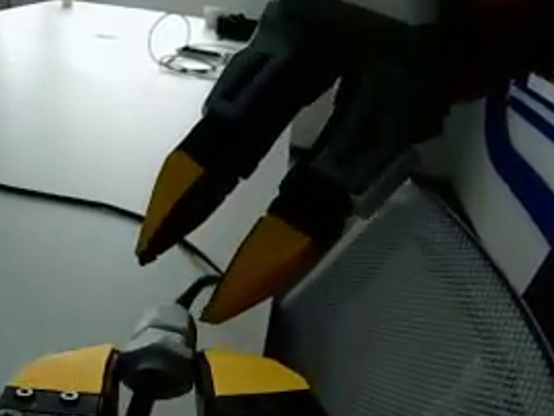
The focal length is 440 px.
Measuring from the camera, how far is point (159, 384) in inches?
4.06

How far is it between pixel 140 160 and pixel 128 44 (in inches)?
29.59

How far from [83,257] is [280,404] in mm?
347

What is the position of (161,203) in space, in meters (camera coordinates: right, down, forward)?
(-0.048, -0.001, 0.175)

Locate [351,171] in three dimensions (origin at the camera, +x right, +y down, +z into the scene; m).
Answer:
(0.028, -0.013, 0.161)

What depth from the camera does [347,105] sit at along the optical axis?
16.7cm

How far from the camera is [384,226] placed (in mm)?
329

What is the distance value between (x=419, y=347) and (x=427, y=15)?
197 millimetres

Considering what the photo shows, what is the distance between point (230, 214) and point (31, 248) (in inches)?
9.11

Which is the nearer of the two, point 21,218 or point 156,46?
point 21,218

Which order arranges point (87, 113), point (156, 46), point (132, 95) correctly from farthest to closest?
point (156, 46), point (132, 95), point (87, 113)

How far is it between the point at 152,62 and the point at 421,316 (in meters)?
0.962

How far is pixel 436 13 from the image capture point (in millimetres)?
137

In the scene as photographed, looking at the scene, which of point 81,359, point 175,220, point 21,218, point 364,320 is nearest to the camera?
point 81,359

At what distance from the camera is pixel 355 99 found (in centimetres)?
16.5

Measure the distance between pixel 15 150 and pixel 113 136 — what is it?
0.509ft

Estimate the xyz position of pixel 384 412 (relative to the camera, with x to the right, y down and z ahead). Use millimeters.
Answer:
(75, 129, 250)

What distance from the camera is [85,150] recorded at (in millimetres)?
553

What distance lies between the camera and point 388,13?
5.65 inches

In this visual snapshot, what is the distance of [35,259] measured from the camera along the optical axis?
356 millimetres

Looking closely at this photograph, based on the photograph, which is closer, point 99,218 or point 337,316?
point 337,316

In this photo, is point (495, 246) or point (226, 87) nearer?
point (226, 87)

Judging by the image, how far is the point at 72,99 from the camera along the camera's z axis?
0.699m
